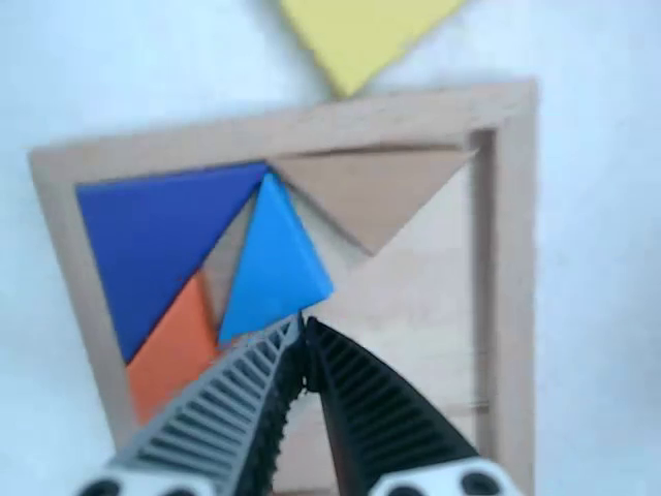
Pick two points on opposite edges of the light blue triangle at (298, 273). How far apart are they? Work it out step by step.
Physical size ≈ 2.4 cm
Endpoints: (239, 256), (332, 283)
Apparent size = sqrt((332 - 239)^2 + (283 - 256)^2) = 97 px
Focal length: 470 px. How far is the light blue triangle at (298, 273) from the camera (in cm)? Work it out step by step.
Depth = focal length * physical size / apparent size = 470 * 2.4 / 97 = 11.6 cm
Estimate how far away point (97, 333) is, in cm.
12.2
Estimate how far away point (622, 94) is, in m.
0.107
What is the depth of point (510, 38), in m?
0.104
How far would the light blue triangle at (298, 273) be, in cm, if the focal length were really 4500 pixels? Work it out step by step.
Depth = focal length * physical size / apparent size = 4500 * 2.4 / 97 = 111.3 cm
